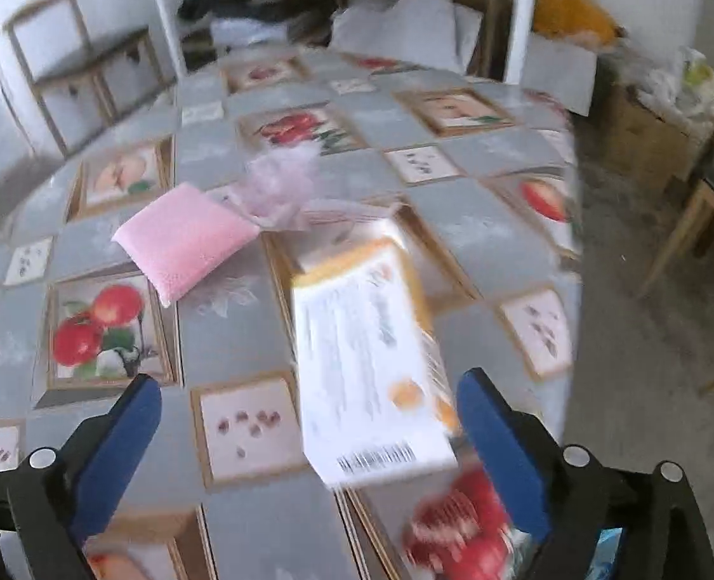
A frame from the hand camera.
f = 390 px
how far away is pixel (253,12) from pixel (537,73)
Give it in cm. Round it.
112 centimeters.
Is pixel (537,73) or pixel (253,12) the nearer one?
Pixel (253,12).
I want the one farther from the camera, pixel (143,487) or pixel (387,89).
Pixel (387,89).
